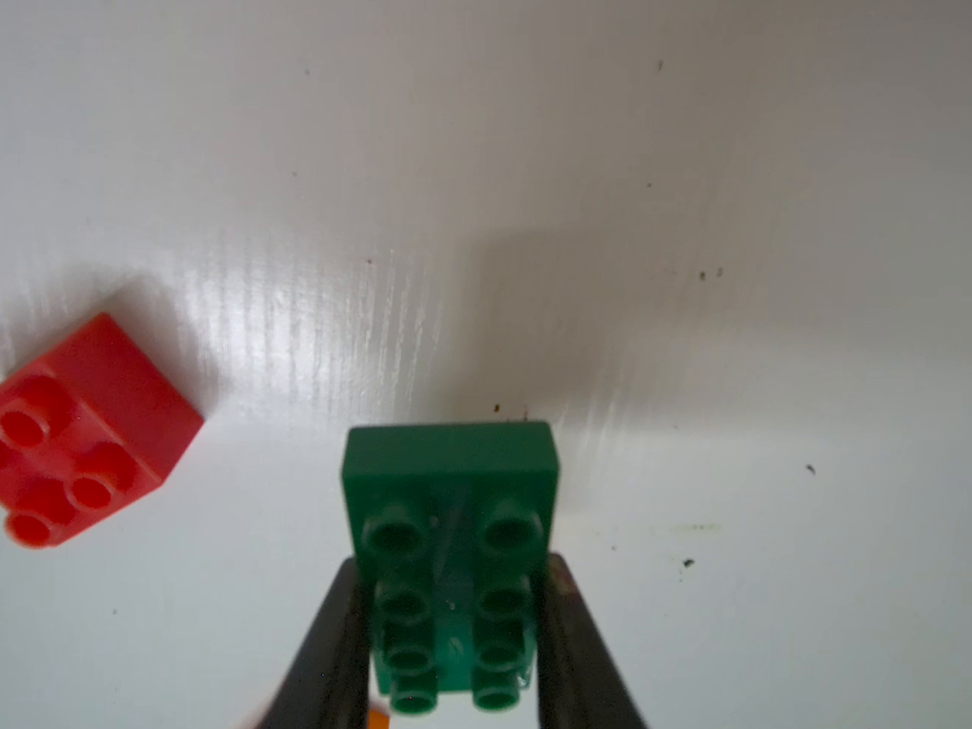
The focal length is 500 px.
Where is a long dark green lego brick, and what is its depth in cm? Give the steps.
Pixel: (449, 489)
Edges: (360, 570), (544, 565)
Apparent span = √((544 - 360)² + (570 - 565)²) = 184 px
Physical span ≈ 3.0 cm
Depth = focal length × physical span / apparent span = 500 × 3.0 / 184 = 8.2 cm
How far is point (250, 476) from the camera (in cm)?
12.6
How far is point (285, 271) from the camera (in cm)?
10.7
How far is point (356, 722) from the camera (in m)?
0.08
